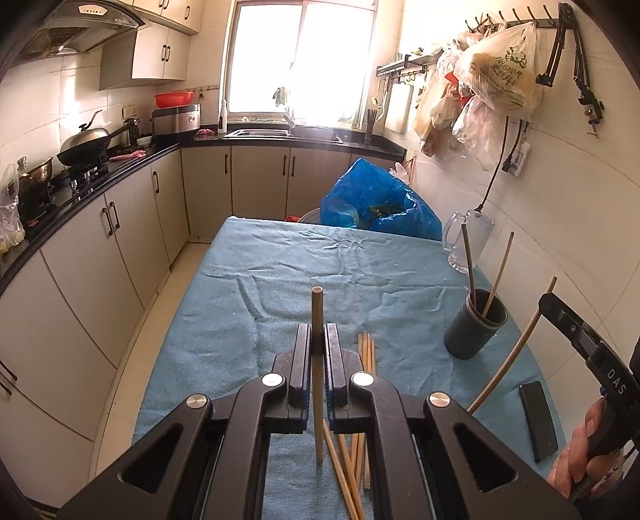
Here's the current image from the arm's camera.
The camera is separated from the spot at 443,370 by 33.8 centimeters.
From the lens, the spot at 247,69 is about 147.8 centimeters away.
The camera sees the spot at 318,184 at a depth of 151.2 centimeters.
From the look of it, the spot at 327,298 is 43.9 centimeters from the camera.
Of the spot at 299,458 and the spot at 354,120, the lower depth value goes to the spot at 299,458.
From the lens, the spot at 425,375 is about 32.8 centimeters away.
The spot at 443,370 and the spot at 327,298 are 24.0 centimeters apart.
